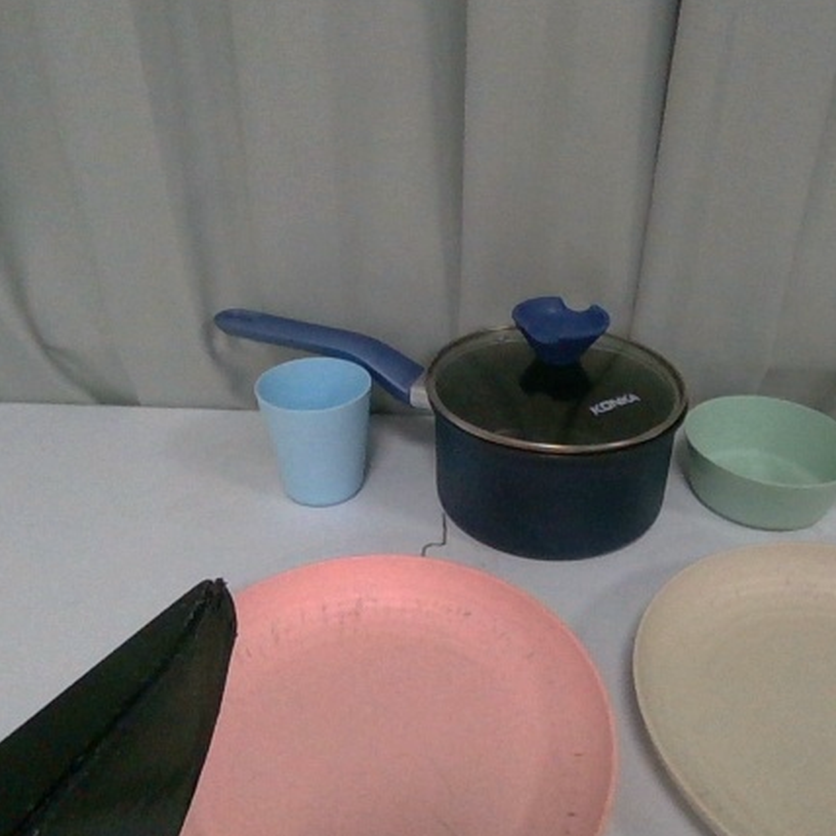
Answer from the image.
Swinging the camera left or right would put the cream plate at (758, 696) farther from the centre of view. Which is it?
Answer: Left
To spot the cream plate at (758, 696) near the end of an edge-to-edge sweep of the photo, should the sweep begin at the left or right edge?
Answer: Left
